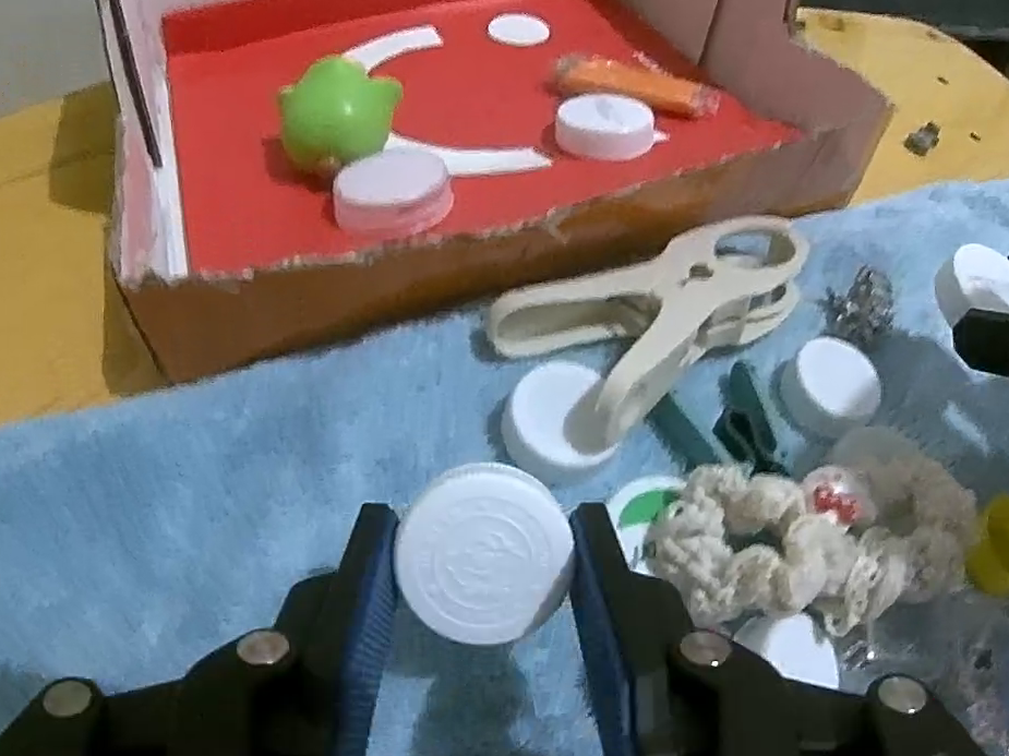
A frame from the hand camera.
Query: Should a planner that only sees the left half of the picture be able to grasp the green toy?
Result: yes
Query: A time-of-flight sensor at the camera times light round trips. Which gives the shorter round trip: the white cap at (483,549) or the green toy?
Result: the white cap
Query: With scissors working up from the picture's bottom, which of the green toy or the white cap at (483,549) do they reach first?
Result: the white cap
